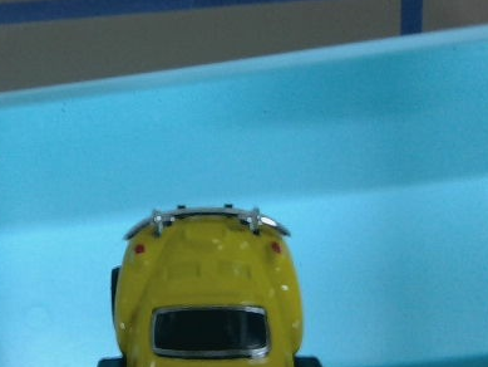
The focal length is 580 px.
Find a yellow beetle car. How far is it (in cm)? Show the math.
Location: (205, 287)
Edges: (118, 343), (300, 343)
Apparent span = 300 − 118 = 182 px
Actual span ≈ 4.6 cm
Distance = focal length × actual span ÷ apparent span = 580 × 4.6 ÷ 182 = 14.7 cm
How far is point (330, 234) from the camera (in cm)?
29.1
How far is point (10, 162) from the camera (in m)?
0.29
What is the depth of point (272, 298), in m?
0.14
